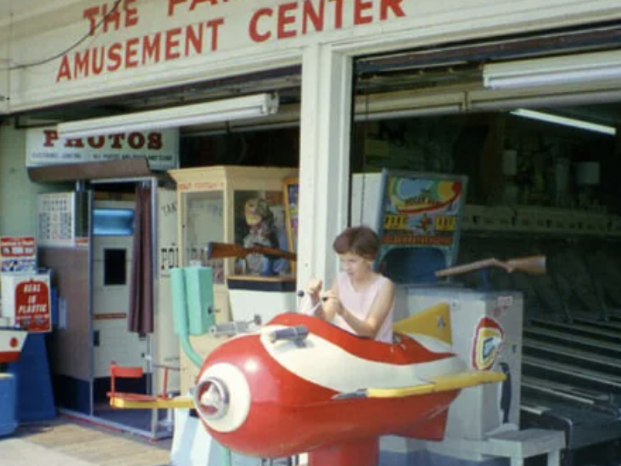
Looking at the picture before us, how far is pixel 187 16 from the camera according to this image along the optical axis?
583cm

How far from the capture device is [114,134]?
7.40 metres

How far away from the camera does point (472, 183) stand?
9373mm

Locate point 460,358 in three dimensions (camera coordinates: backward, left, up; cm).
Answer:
(-510, -84, -71)

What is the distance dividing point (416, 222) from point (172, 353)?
2133 millimetres

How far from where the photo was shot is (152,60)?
6.05m

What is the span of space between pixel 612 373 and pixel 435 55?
3.88 metres

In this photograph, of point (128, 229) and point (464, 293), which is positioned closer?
point (464, 293)

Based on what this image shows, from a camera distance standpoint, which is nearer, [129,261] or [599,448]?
[599,448]

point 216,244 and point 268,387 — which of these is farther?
point 216,244

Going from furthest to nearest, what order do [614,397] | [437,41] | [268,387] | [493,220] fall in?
[493,220], [614,397], [437,41], [268,387]

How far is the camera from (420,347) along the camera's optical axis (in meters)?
4.44

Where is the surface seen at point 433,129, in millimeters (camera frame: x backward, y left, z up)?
(-8925, -1205, 1020)

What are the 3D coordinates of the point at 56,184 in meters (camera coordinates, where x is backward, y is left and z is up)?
(-8.24, 2.28, 0.43)

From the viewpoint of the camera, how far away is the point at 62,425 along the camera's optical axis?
7.36 metres

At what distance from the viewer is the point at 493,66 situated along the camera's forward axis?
451cm

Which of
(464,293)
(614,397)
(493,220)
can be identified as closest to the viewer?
(464,293)

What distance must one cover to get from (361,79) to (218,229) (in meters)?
1.64

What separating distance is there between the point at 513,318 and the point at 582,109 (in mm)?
4432

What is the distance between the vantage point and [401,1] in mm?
4680

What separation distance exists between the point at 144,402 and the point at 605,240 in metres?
7.50

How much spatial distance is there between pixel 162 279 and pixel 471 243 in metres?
3.43

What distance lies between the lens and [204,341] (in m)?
5.57
